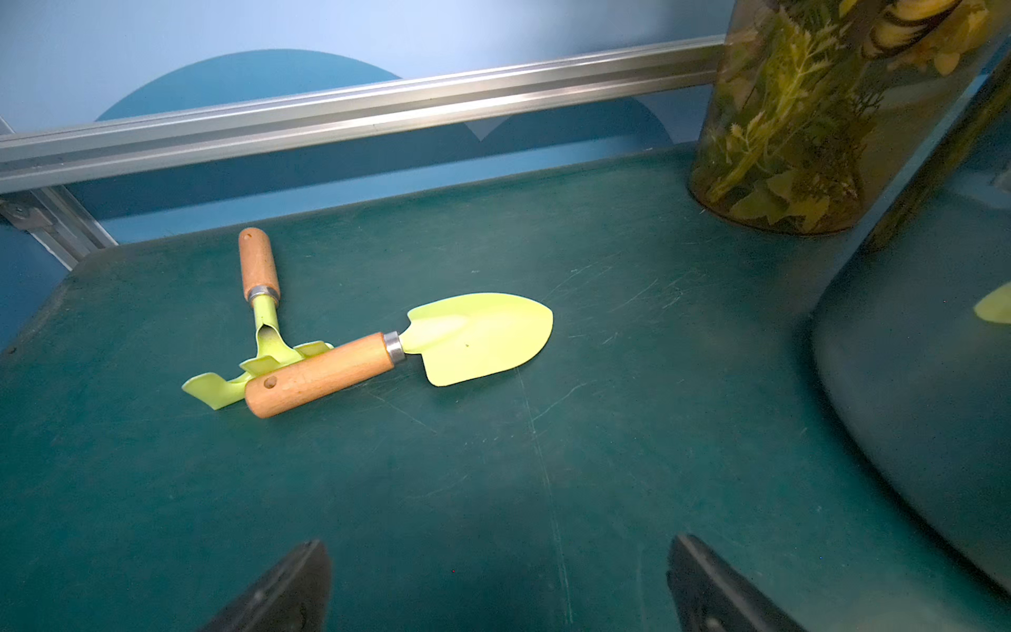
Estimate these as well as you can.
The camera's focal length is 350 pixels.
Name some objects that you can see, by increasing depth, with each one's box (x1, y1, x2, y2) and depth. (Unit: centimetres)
- yellow-green garden trowel: [245, 293, 553, 418], 20.4 cm
- leaf-patterned cylindrical container: [690, 0, 1011, 234], 23.6 cm
- yellow-green garden trowel: [182, 228, 333, 410], 25.1 cm

